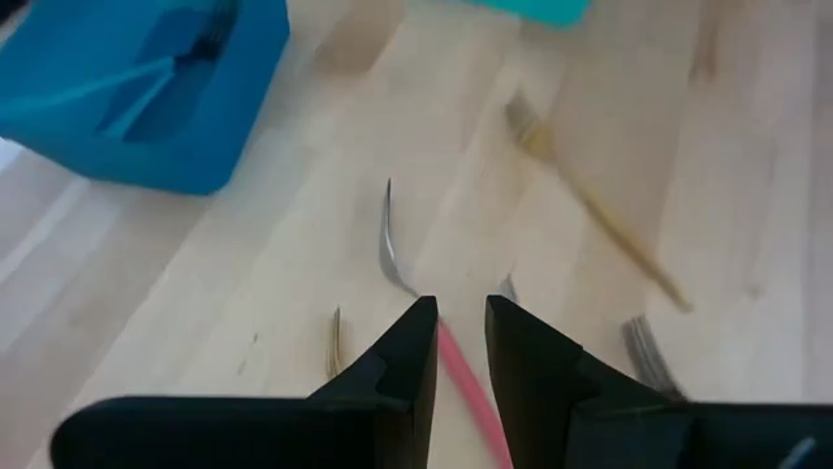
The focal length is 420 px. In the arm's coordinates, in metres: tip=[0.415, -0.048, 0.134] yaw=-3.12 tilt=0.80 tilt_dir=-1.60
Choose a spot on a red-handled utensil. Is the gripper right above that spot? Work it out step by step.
Red-handled utensil: pixel (471, 394)
Where the gripper would land: (425, 382)
Gap right in the picture ≈ 0.024 m
Gap up in the picture ≈ -0.008 m
Picture right, in the arm's axes = (cos(yaw), sin(yaw)) = (cos(-3.12), sin(-3.12)) = (-1.000, -0.022)
Picture up, in the arm's axes = (-sin(yaw), cos(yaw)) = (0.022, -1.000)
Move = gap right × picture right + gap up × picture up = 0.024 × (-1.000, -0.022) + (-0.008) × (0.022, -1.000) = (-0.024, 0.007) m
New position = tip + move = (0.415, -0.048) + (-0.024, 0.007) = (0.391, -0.041) m
Length of the move = √((-0.024)² + 0.007²) = 0.025 m
Lined up (within 0.02 m)? 0.025 ≥ 0.02, so no
